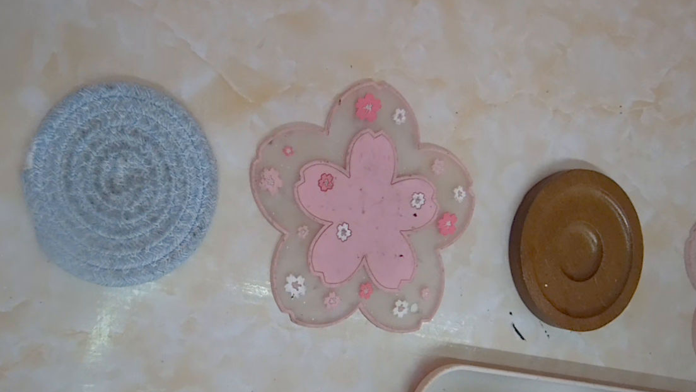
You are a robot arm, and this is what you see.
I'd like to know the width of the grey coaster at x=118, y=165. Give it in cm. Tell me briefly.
About 10.3 centimeters across.
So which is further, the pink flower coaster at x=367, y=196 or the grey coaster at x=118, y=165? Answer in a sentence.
The more distant is the pink flower coaster.
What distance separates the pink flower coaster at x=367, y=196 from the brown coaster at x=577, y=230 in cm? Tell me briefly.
Best guess: 16.3 centimeters.
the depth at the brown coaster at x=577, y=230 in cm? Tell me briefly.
Looks like 30.8 centimeters.
